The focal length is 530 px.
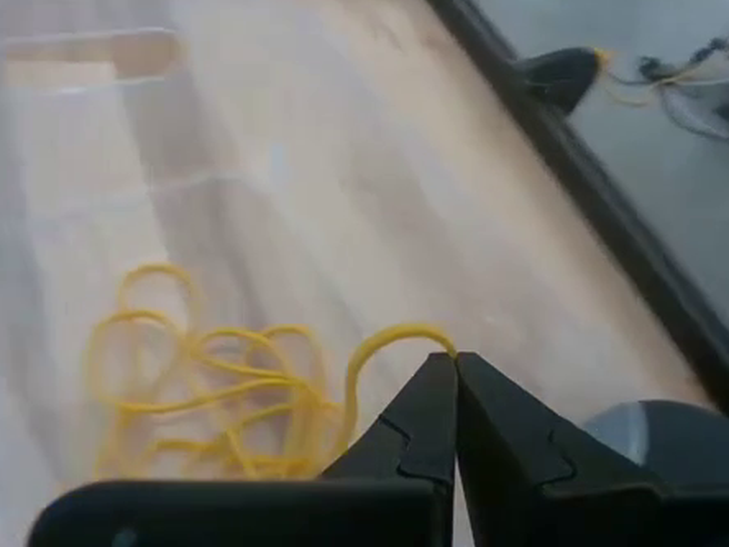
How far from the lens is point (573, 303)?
0.266m

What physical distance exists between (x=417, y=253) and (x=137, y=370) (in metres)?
0.130

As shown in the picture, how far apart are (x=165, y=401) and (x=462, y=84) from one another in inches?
10.64

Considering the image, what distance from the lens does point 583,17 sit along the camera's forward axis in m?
2.566

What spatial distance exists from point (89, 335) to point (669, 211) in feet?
6.949

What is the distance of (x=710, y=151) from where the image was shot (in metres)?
2.242

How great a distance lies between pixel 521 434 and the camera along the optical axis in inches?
2.73

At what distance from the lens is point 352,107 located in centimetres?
30.1

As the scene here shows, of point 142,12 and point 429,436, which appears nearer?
point 429,436

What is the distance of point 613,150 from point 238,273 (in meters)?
2.120

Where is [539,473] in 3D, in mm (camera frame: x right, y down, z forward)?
(20, 23, 59)

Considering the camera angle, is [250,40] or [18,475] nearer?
[18,475]

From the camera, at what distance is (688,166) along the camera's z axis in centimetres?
212.2

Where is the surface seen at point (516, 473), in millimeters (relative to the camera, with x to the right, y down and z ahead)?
(19, 25, 64)

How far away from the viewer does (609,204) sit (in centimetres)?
30.0

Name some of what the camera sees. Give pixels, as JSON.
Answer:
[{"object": "band", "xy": [399, 334]}]

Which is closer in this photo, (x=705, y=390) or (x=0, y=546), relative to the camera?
(x=0, y=546)

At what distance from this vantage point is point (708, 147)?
2.256 meters
